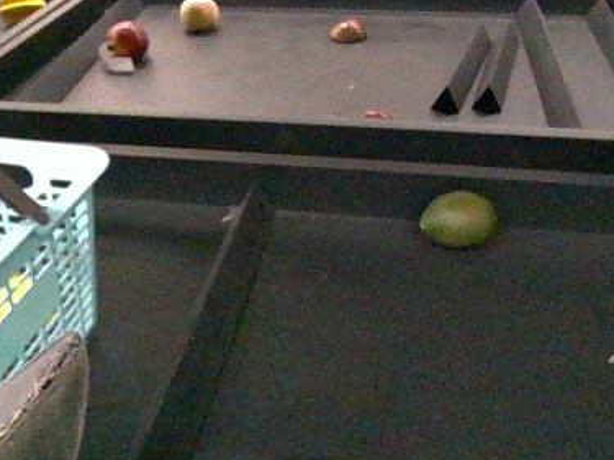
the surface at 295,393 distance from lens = 0.615 meters
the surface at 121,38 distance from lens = 1.227 meters
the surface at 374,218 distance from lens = 0.840 meters
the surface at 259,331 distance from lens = 0.681 meters
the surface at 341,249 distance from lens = 0.792 meters
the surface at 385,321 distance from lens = 0.690 meters
